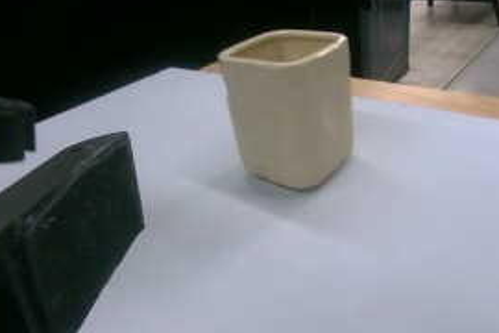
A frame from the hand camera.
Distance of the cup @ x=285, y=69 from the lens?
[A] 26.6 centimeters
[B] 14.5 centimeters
A
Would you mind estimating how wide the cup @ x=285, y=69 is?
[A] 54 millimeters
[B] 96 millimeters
B
